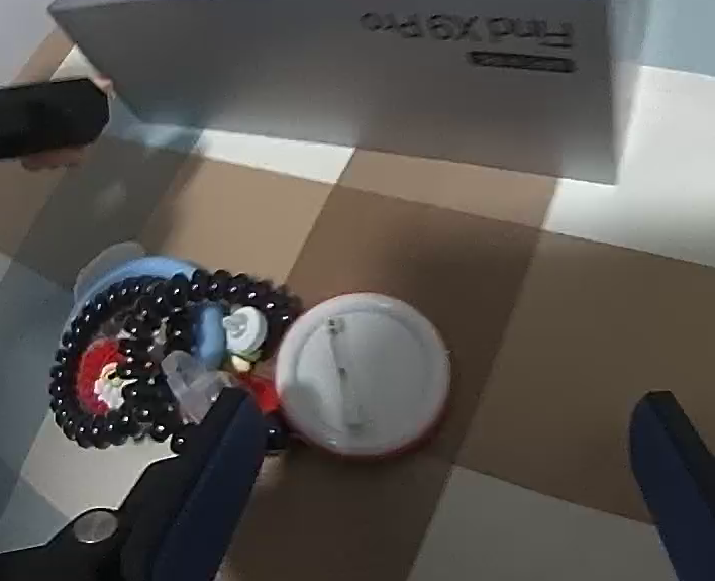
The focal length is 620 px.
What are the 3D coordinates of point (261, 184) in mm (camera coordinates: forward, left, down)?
(192, 31, -33)

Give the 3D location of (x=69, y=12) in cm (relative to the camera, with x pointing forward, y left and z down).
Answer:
(17.4, 9.8, -8.7)

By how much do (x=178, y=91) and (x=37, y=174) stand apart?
0.307 feet

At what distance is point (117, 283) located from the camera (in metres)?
0.179

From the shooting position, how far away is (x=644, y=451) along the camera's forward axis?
0.319ft

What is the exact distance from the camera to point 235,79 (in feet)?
0.573

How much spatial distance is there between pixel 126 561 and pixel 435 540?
75 millimetres

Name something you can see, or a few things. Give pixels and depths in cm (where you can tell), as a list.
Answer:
- black bead bracelet (131,342)
- white round badge (361,374): 14.5 cm
- blue ring (165,267)

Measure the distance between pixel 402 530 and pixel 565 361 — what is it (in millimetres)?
53

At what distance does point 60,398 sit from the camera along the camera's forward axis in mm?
162

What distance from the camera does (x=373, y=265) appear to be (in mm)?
165

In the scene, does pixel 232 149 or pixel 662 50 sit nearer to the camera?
pixel 662 50

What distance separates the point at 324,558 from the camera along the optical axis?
0.445ft

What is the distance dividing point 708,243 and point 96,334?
171 mm

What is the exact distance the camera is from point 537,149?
148 mm

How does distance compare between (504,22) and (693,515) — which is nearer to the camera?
(693,515)

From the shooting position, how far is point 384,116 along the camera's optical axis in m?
0.162

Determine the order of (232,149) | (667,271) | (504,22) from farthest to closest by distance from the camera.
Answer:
(232,149), (667,271), (504,22)
